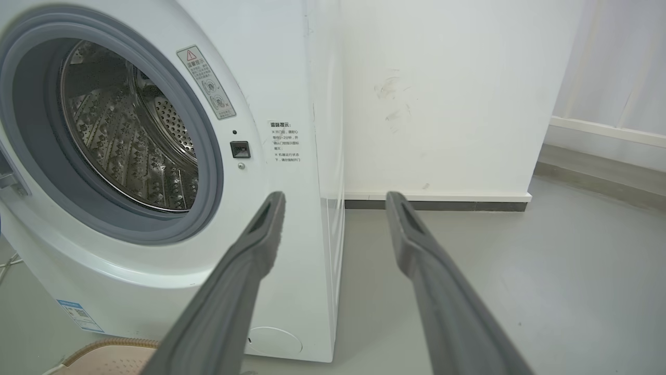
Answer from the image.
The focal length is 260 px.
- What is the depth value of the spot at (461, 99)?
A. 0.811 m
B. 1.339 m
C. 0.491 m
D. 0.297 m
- A.
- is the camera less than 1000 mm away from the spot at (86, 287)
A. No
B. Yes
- B.
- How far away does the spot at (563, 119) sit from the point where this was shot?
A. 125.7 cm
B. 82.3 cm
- A.
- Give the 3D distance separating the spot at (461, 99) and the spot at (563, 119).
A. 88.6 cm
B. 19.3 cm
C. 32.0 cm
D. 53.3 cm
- A.
